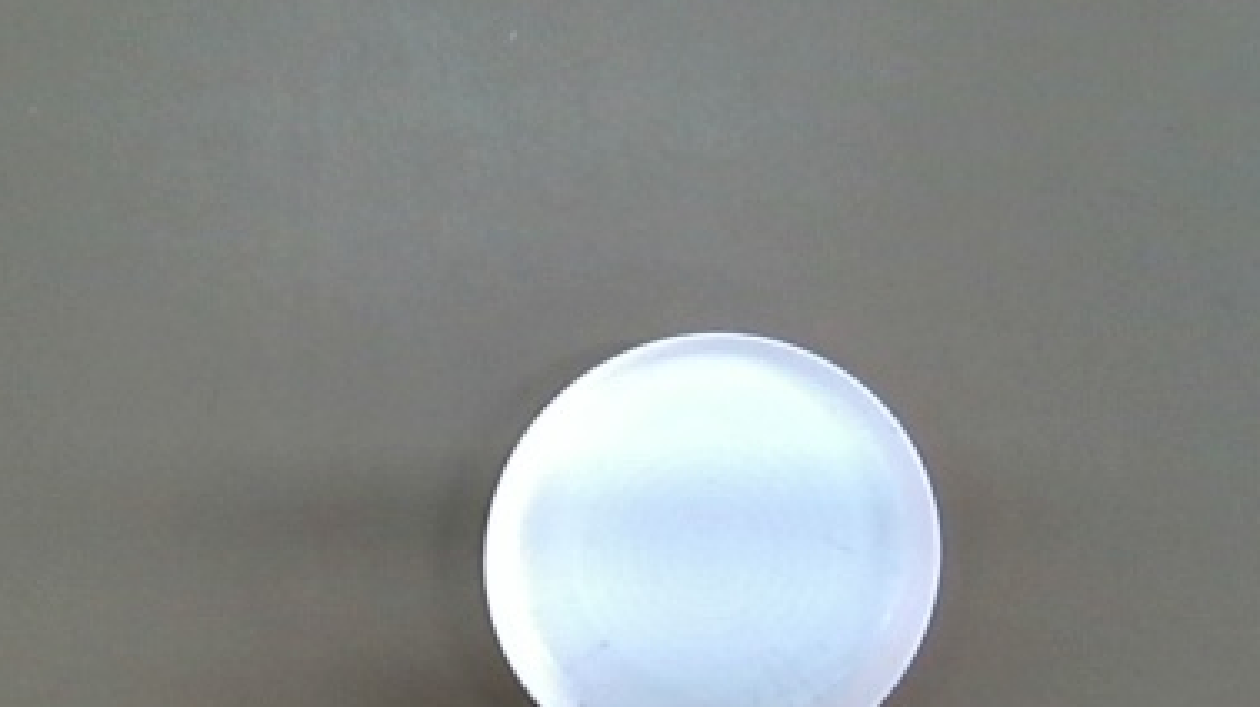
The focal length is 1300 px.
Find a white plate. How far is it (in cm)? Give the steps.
Pixel: (711, 521)
Opposite edges: (485, 556), (938, 556)
Size in the image = 938 - 485 = 453 px
Physical size ≈ 18.5 cm
Depth = focal length · physical size / size in the image = 1300 · 18.5 / 453 = 53.1 cm
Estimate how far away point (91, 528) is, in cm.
54.3
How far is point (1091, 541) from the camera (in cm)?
54.1
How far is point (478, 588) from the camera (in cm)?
54.7
